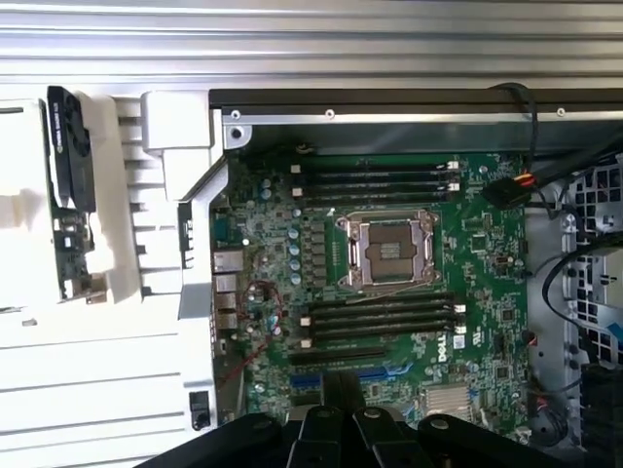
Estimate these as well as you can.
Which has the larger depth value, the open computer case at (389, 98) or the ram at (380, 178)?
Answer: The ram.
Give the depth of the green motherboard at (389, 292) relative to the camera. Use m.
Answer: Approximately 0.371 m.
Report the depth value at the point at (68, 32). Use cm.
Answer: Approximately 34.7 cm.
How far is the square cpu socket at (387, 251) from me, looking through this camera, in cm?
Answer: Approximately 37.0 cm.
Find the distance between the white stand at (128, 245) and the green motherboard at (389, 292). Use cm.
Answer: Approximately 25.1 cm.
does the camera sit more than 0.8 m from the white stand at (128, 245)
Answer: No.
